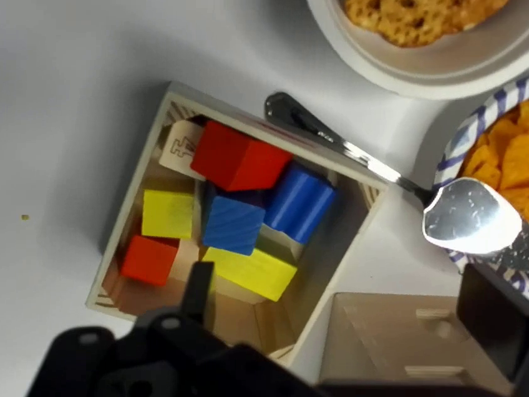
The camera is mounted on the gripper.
[request] Which is nearest the camera out of the red block seen at (241, 163) and the blue block seen at (302, 195)?
[reply] The red block.
[request] How wide must the gripper open to fit around the blue block seen at (302, 195) (metres)? Round it.
[reply] 0.03 m.
[request] Width across the red block seen at (241, 163), please. [metres] Round it.
[reply] 0.03 m.
